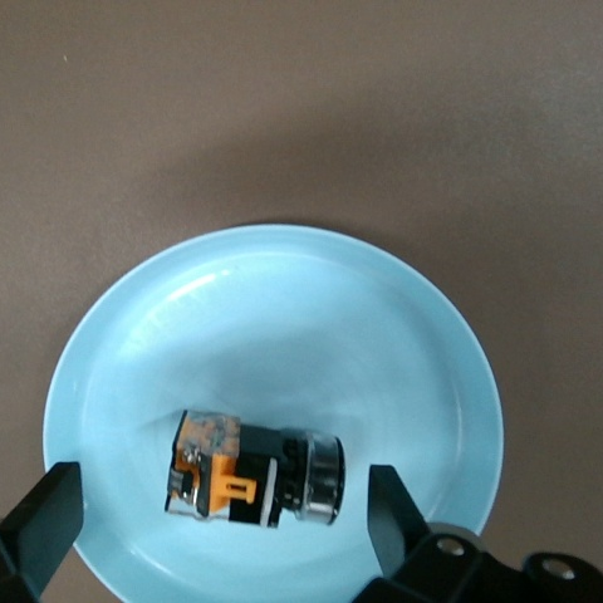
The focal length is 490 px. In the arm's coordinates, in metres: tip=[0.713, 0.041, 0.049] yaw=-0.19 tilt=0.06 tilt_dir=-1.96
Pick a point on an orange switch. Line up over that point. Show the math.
Orange switch: pixel (254, 476)
Going straight down, the gripper lands at: (227, 473)
Offset right in the image ≈ 0.010 m
Offset up in the image ≈ -0.002 m
Image right, in the arm's axes = (cos(yaw), sin(yaw)) = (cos(-0.19), sin(-0.19)) = (0.982, -0.189)
Image up, in the arm's axes = (-sin(yaw), cos(yaw)) = (0.189, 0.982)
Move = offset right * image right + offset up * image up = 0.010 * (0.982, -0.189) + (-0.002) * (0.189, 0.982) = (0.009, -0.004) m
Goal = tip + move = (0.713, 0.041) + (0.009, -0.004) = (0.722, 0.037) m
Length of the move = sqrt(0.009^2 + (-0.004)^2) = 0.010 m
Already lined up (within 0.02 m)? 0.010 < 0.02, so yes
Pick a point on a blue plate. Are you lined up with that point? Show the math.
Blue plate: pixel (264, 259)
Going straight down, the gripper lands at: (227, 473)
Offset right in the image ≈ 0.015 m
Offset up in the image ≈ 0.076 m
Image right, in the arm's axes = (cos(yaw), sin(yaw)) = (cos(-0.19), sin(-0.19)) = (0.982, -0.189)
Image up, in the arm's axes = (-sin(yaw), cos(yaw)) = (0.189, 0.982)
Move = offset right * image right + offset up * image up = 0.015 * (0.982, -0.189) + 0.076 * (0.189, 0.982) = (0.029, 0.072) m
Goal = tip + move = (0.713, 0.041) + (0.029, 0.072) = (0.742, 0.113) m
Length of the move = sqrt(0.029^2 + 0.072^2) = 0.078 m
Lined up (within 0.02 m)? 0.078 >= 0.02, so no
